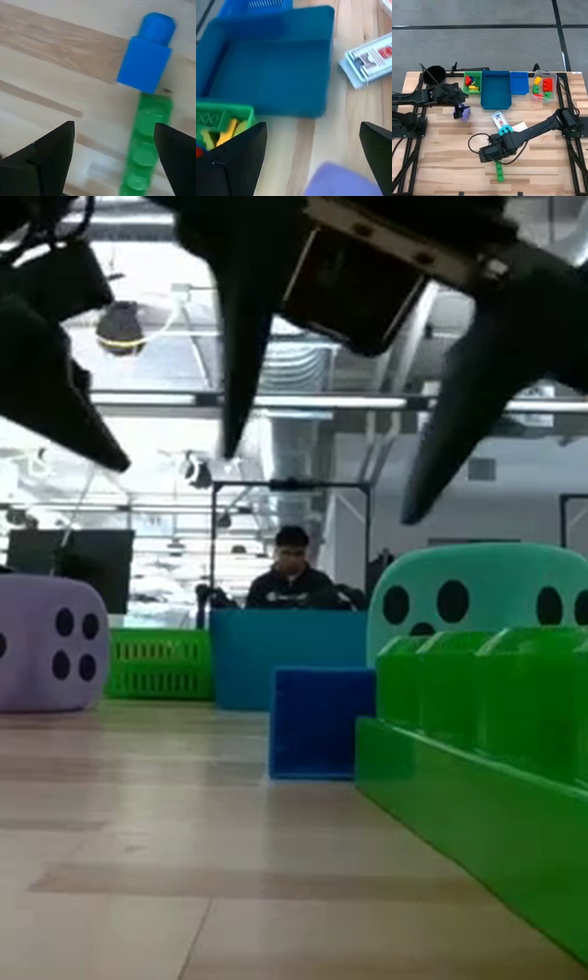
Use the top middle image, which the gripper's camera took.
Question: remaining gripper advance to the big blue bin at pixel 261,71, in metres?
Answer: 0.254 m or so.

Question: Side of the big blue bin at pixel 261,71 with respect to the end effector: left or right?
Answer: From what I can see, left.

